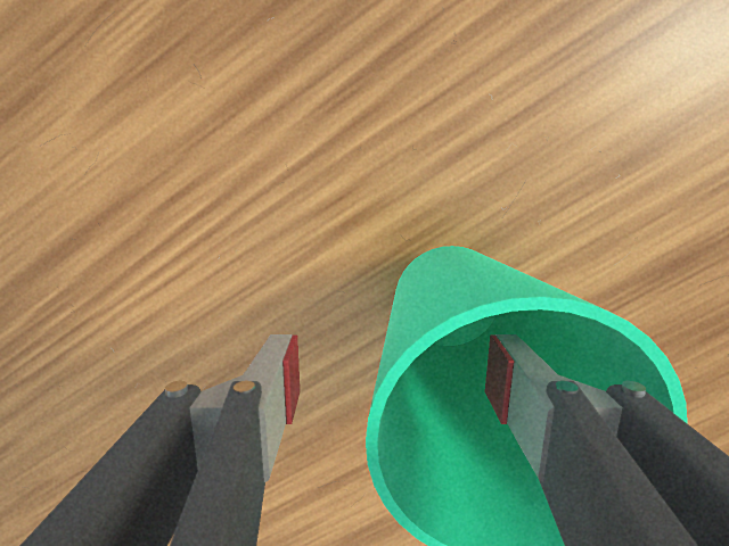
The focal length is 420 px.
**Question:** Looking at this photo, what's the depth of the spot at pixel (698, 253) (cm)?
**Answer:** Roughly 20.3cm from the viewpoint.

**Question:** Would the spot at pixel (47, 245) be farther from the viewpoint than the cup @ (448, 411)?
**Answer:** yes

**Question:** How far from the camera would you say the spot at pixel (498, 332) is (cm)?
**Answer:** It's about 20.3cm away.

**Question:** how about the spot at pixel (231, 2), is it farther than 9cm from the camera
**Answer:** yes

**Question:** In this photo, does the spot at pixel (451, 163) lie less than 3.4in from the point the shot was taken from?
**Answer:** no

